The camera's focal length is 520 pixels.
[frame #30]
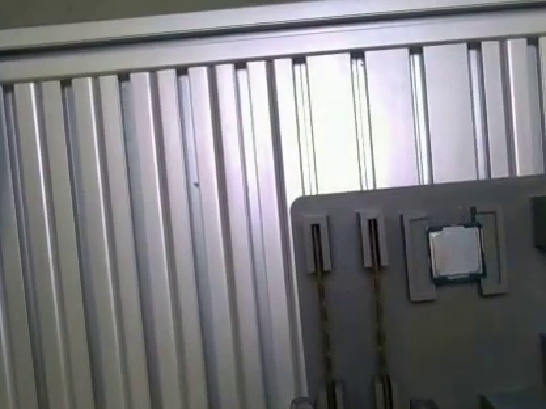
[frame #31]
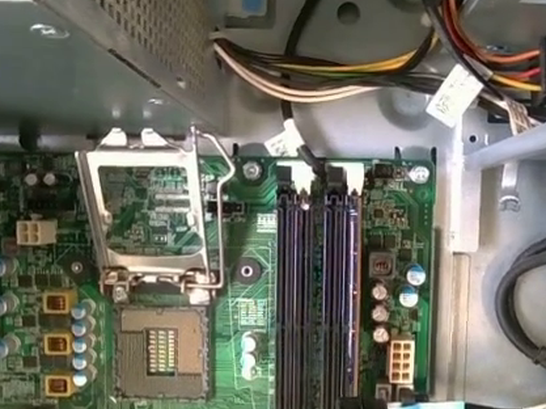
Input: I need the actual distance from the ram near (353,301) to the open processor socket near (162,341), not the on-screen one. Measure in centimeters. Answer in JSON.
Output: {"answer_cm": 8.7}
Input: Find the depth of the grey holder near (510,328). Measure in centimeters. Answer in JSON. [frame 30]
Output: {"answer_cm": 34.5}
